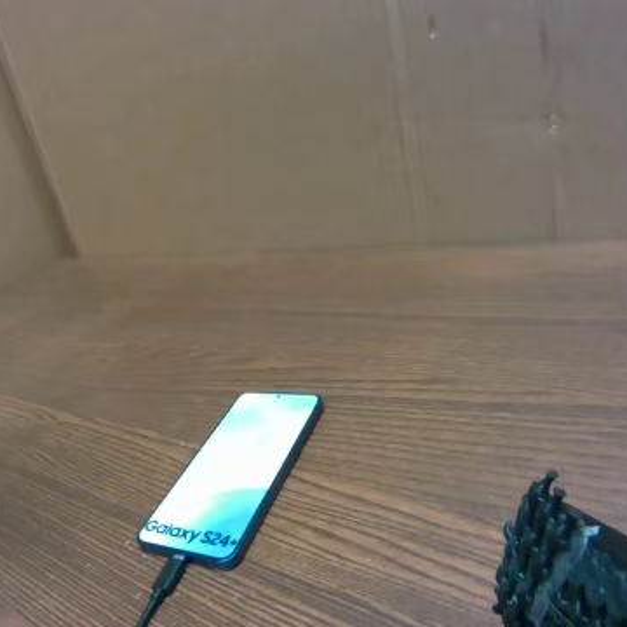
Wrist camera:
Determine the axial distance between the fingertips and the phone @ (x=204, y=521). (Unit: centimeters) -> 19 centimeters forward.
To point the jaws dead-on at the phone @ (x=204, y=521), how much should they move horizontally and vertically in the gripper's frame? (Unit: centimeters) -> It's 2 centimeters left and 20 centimeters down in the gripper's frame.
